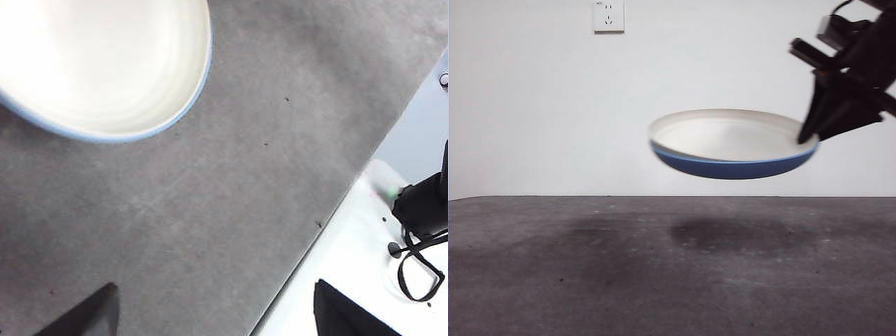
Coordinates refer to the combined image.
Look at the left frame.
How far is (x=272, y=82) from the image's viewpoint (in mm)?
553

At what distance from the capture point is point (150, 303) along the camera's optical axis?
1.200ft

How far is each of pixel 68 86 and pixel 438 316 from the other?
0.454 meters

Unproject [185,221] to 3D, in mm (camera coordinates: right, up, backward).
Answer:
(-36, -50, -415)

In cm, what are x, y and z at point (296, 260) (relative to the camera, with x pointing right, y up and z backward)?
(7.3, -9.3, -45.1)

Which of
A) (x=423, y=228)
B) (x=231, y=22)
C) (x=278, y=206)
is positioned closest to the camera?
(x=278, y=206)

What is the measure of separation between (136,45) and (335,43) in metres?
0.379

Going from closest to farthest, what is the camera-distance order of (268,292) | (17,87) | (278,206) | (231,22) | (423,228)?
(17,87)
(268,292)
(278,206)
(423,228)
(231,22)

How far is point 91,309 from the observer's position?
0.333 ft

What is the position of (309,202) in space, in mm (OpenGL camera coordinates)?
(95, -38, -493)

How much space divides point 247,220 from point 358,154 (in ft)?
0.650

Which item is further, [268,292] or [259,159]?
[259,159]

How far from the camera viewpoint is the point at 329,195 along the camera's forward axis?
20.12 inches

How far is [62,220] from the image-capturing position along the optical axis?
363 millimetres

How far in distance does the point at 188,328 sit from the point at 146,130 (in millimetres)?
173

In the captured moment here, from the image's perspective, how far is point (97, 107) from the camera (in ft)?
1.063

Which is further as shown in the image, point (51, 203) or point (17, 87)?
point (51, 203)

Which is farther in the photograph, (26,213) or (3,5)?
(26,213)

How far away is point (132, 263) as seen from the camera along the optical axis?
374mm

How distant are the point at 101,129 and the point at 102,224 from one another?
0.102 meters

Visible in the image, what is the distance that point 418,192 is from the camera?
20.52 inches

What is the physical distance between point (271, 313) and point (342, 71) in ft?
1.185

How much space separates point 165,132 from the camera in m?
0.449
